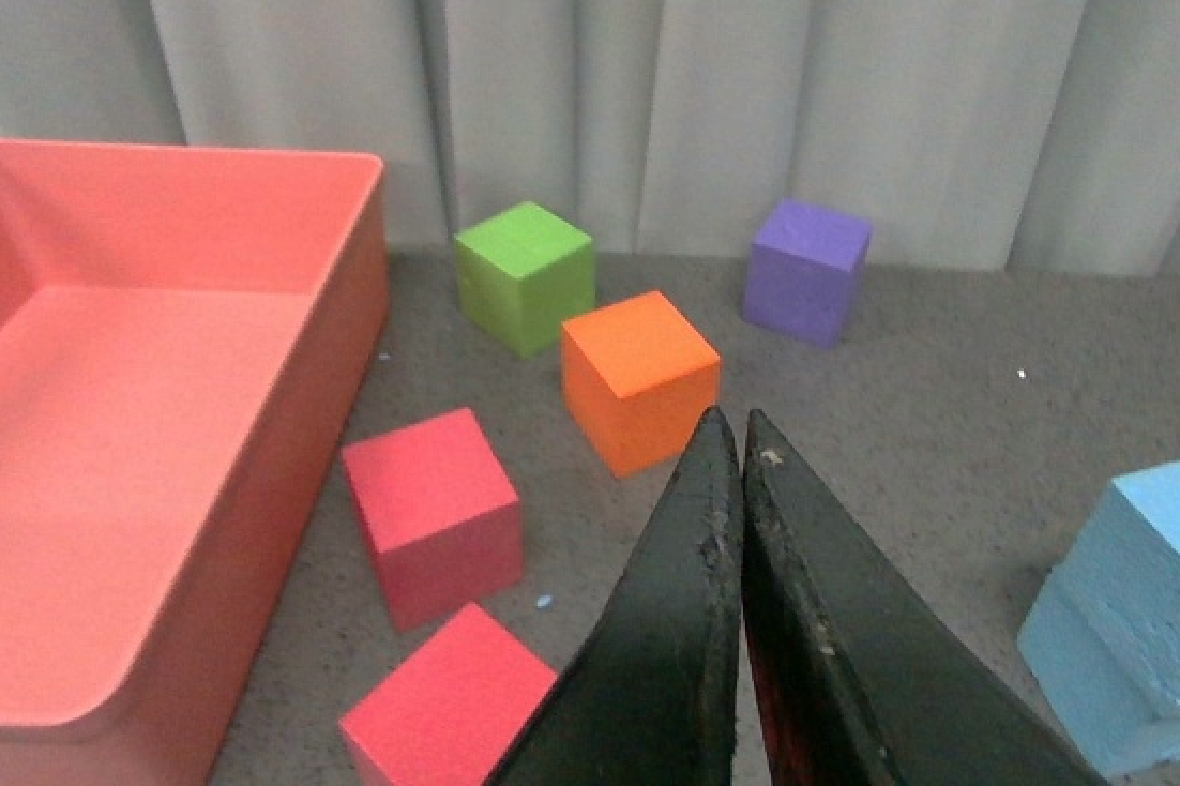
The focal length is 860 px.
<question>Set the gripper width for the purple cube at pixel (808, 251): how wide is it in m?</question>
<answer>0.065</answer>
<question>At what distance from the camera does the purple cube at pixel (808, 251) appear in m?</question>
<answer>0.512</answer>
